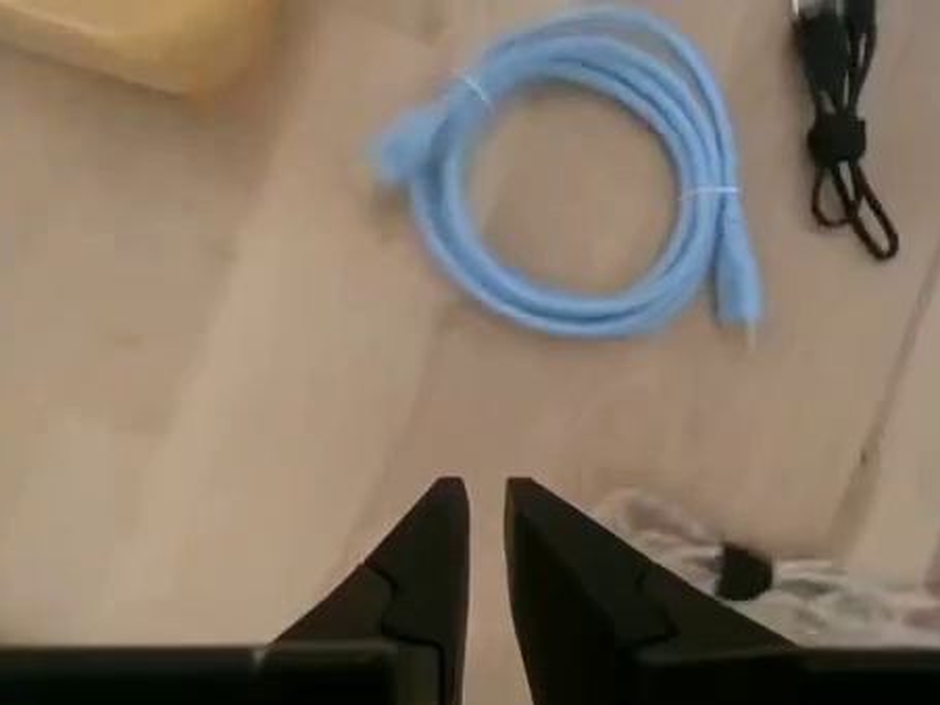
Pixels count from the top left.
**For the TCP to reach the black strap near (834,71), what translation is needed in the TCP frame? Reply in plain English.**
16.0 cm to the right, 8.2 cm up and 20.6 cm forward from the fingertips.

